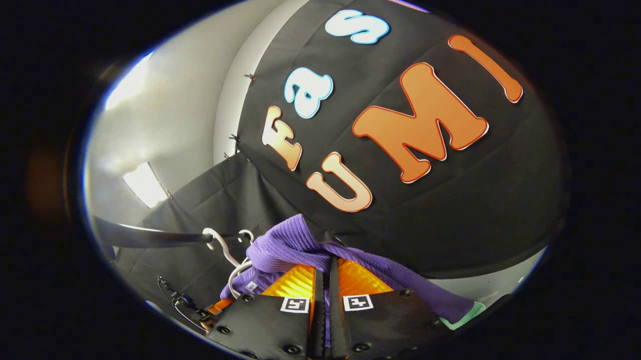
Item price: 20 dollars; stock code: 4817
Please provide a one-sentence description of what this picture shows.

A fisheye view shows a gripper with marker tags at a purple ribbed garment near a white hanger, in front of a black cloth backdrop decorated with large orange and white letters.

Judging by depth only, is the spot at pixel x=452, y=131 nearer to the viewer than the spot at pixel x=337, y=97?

Yes

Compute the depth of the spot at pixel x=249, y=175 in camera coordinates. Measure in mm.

1157 mm

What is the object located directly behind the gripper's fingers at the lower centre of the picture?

It is a purple ribbed garment.

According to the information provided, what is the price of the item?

The price of the item is 20 dollars.

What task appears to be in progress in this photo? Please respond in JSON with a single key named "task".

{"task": "handling a garment at a clothes hanger with a gripper"}

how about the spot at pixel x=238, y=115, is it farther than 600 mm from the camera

Yes

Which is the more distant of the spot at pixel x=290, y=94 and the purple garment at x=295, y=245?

The spot at pixel x=290, y=94

